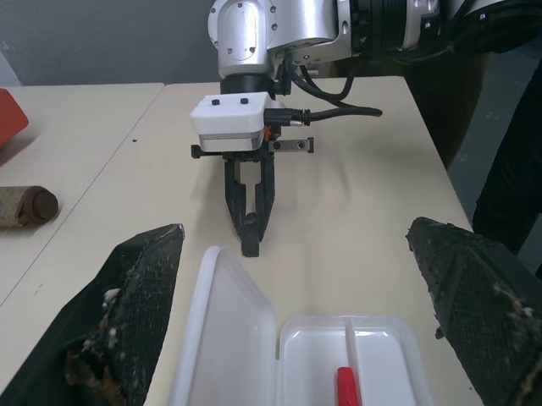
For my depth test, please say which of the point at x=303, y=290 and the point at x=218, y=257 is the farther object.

The point at x=303, y=290.

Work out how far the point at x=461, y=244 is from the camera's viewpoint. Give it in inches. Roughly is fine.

Roughly 3 inches.

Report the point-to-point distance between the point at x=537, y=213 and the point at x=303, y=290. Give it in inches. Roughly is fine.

Roughly 31 inches.

